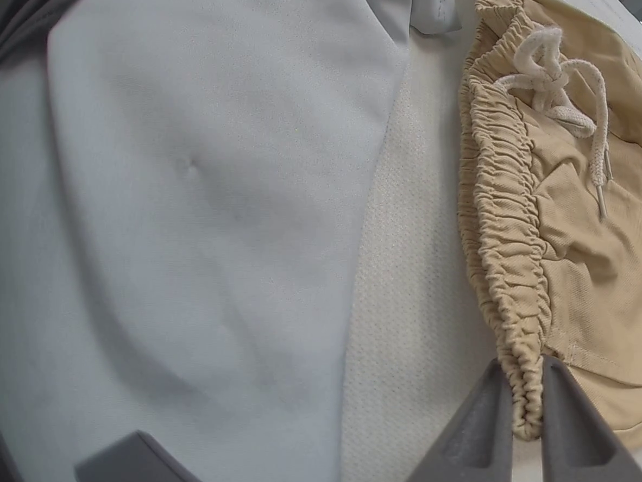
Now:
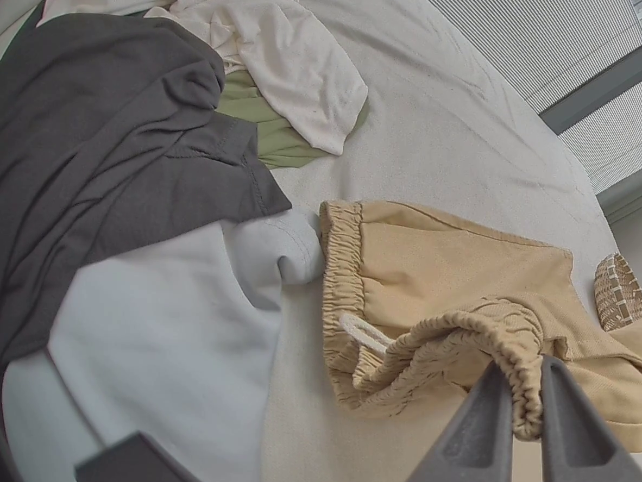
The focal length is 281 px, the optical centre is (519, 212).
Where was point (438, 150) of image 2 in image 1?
out of view
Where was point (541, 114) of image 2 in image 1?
[618, 0]
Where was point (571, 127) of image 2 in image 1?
out of view
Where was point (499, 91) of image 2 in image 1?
out of view
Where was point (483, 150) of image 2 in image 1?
out of view
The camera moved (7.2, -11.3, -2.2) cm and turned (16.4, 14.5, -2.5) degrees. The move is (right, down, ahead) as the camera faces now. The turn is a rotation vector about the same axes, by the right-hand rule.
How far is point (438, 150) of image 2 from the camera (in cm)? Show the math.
Match in image 1: out of view, so can't triangulate
Depth by eye: about 40.5 cm
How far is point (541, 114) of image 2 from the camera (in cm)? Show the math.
Match in image 1: (618, 0)
Lens distortion: too large to triangulate
Depth by eye: about 151.2 cm
